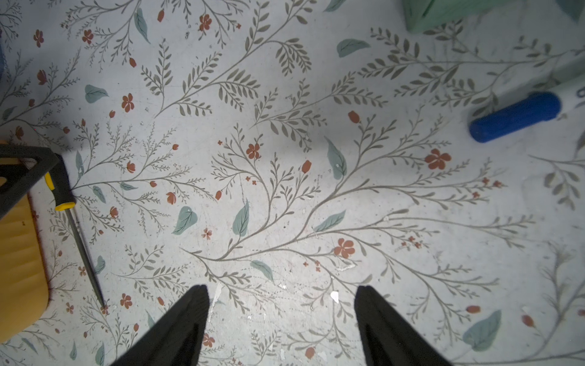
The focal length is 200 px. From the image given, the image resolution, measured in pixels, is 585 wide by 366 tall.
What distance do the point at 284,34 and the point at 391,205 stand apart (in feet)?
0.506

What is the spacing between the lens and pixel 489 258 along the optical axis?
144 mm

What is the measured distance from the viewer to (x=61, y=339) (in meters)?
0.265

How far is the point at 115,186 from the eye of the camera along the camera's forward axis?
0.226m

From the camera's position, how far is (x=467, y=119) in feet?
0.464

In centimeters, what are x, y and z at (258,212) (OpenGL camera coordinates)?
(-2.2, -2.8, -18.5)

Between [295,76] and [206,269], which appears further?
[206,269]

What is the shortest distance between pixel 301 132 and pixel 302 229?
0.077 m

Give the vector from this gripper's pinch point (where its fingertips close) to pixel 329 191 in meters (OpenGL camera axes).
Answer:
(0.037, 0.041, -0.074)

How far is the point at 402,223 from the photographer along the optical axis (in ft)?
0.514

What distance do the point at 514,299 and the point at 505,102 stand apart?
12.6 cm

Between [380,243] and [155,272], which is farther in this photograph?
[155,272]

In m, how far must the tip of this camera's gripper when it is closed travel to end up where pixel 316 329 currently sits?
0.114

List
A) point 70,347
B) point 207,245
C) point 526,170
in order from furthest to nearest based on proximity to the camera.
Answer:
point 70,347, point 207,245, point 526,170

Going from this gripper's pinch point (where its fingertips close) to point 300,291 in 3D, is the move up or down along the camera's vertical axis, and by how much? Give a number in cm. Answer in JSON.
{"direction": "down", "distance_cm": 4.1}

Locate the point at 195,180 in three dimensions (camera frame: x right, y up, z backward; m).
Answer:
(-0.085, -0.001, -0.199)

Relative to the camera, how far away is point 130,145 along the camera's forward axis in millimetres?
217

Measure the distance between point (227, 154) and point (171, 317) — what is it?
0.135 m

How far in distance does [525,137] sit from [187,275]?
292 mm

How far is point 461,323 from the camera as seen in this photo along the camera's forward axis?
0.151 meters

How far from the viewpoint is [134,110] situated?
213 millimetres

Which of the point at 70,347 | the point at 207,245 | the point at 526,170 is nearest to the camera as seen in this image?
the point at 526,170

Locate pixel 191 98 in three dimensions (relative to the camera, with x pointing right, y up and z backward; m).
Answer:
(-0.087, 0.072, -0.195)

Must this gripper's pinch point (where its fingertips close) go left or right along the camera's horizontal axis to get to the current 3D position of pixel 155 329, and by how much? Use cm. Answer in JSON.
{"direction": "left", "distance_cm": 4.3}

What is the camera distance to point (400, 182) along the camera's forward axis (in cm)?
15.5

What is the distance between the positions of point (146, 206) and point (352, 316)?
0.222m

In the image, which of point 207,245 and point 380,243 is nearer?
point 380,243
